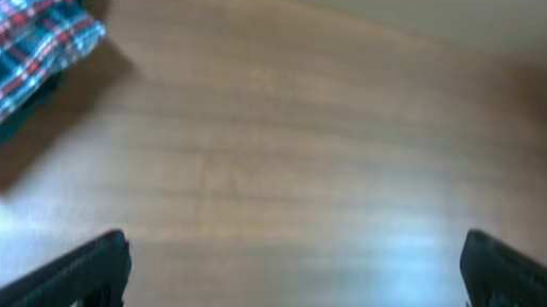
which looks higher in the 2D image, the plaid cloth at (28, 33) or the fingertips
The plaid cloth at (28, 33).
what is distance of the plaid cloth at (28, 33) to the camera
323 mm.
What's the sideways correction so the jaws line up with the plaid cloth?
Left by 257 mm.
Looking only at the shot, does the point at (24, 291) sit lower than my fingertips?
Yes.
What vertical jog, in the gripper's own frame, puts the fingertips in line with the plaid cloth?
Up by 9 mm.
